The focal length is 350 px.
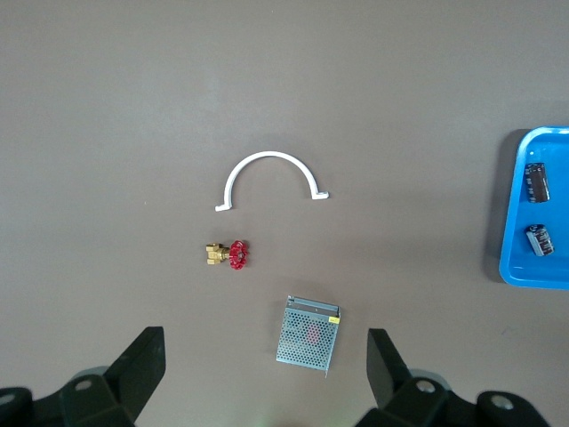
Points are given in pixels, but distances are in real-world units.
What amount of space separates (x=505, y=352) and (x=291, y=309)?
0.41 m

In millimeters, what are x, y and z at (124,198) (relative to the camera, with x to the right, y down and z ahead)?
(-307, -35, 645)

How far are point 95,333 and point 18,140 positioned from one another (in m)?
0.40

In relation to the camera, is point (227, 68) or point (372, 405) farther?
point (372, 405)

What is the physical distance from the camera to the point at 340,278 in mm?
635

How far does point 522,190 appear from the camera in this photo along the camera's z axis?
575mm

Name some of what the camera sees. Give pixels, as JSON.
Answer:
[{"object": "metal mesh box", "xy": [308, 331]}]

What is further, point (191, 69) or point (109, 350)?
point (109, 350)

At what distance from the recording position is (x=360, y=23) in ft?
1.81

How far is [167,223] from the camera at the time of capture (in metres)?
0.65

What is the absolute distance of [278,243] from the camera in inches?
24.95

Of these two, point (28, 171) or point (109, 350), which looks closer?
point (28, 171)

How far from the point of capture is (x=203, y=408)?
0.71 metres

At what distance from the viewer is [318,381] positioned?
678 mm

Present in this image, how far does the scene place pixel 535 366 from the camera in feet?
2.07

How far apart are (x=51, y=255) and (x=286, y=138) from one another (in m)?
0.52

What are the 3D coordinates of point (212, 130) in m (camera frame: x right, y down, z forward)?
(-0.132, -0.153, 0.606)

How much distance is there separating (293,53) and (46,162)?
50.0 centimetres
